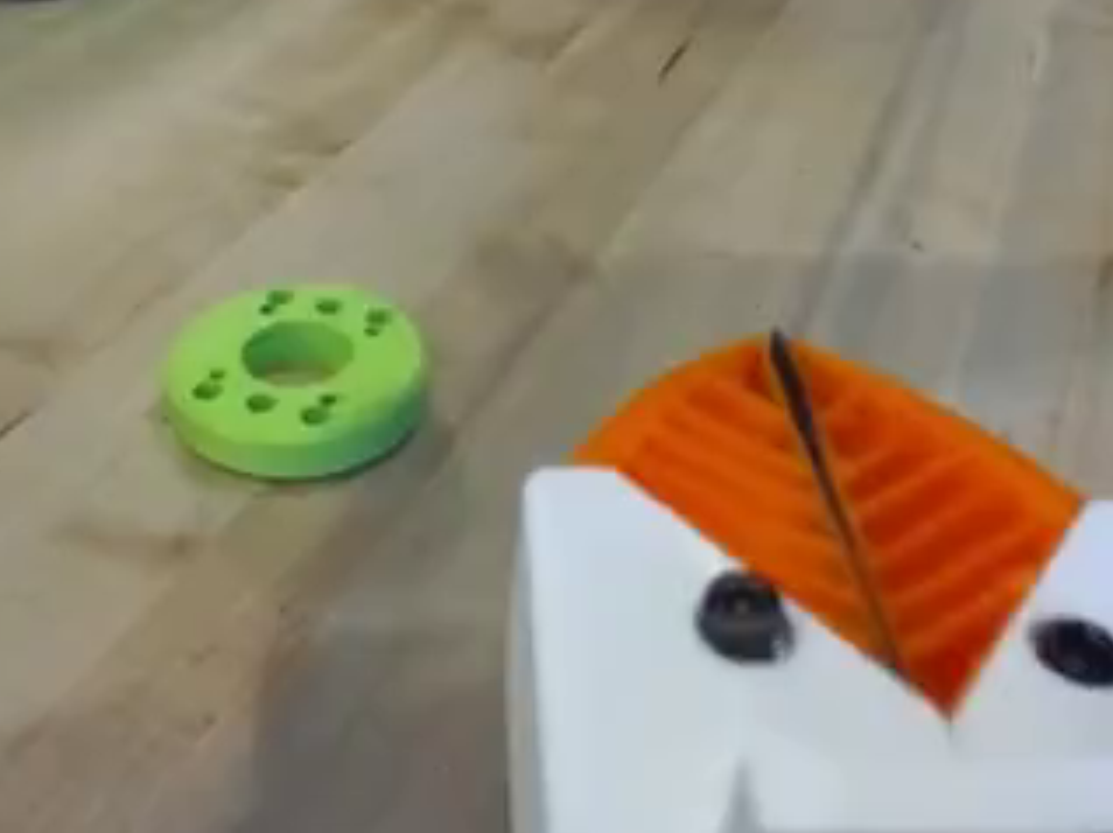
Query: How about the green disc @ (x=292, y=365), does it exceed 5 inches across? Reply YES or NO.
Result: NO.
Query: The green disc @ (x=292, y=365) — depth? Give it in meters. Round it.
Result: About 0.45 meters.
